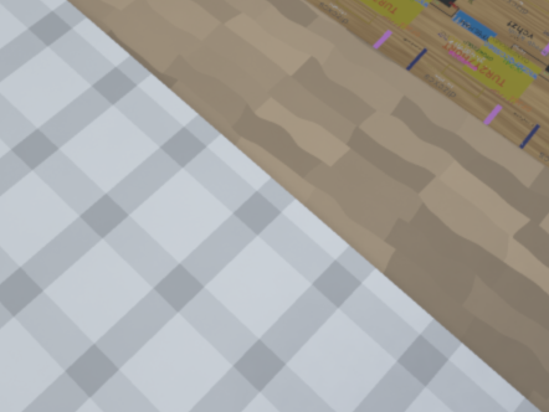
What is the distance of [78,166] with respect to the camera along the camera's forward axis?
0.232 meters

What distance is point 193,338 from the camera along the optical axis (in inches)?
8.23

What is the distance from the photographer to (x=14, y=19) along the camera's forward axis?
0.841 ft

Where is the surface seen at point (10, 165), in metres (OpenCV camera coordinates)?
(-0.090, -0.014, 0.232)

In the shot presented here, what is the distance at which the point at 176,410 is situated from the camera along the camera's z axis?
20.1 cm

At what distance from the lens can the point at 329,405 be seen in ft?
0.660

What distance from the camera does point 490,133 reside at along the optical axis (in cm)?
24.1

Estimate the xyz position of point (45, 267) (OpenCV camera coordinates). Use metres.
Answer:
(-0.074, 0.020, 0.218)

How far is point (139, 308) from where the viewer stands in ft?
0.698

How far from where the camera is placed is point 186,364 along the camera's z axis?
20.6cm

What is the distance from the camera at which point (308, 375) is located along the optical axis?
20.5cm
